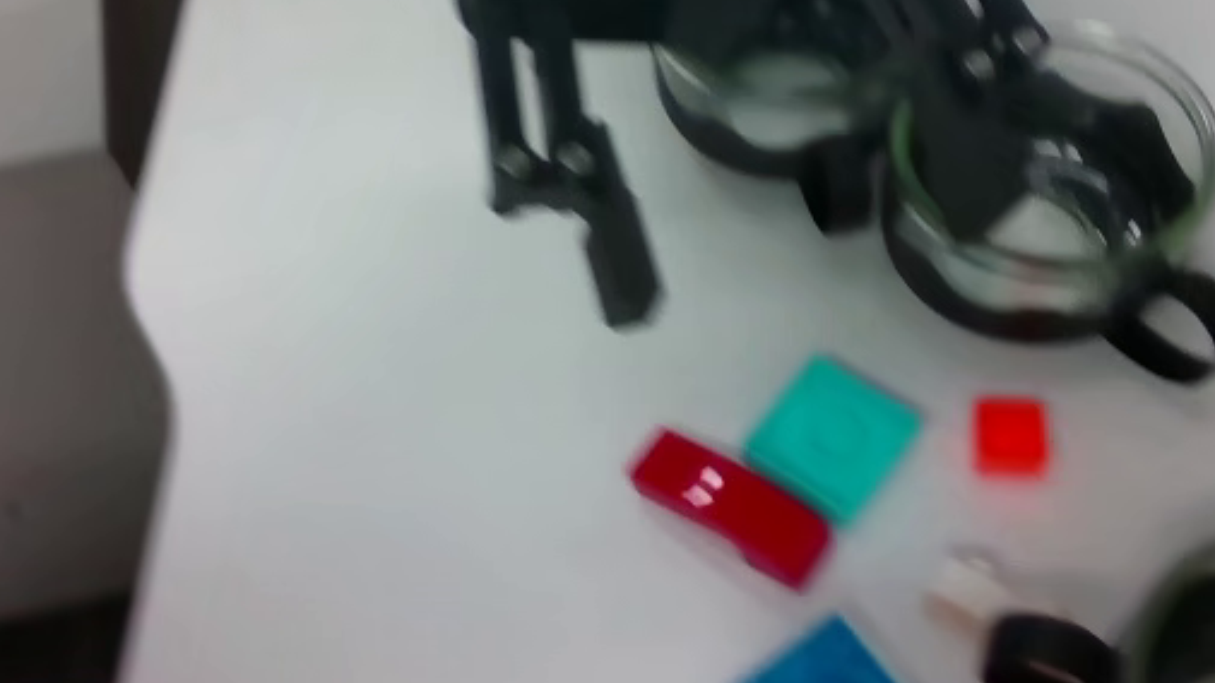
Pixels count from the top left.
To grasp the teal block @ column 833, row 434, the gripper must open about 3.1 cm.
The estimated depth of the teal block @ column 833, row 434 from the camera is 34.8 cm.
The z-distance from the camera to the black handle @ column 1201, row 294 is 33.4 cm.
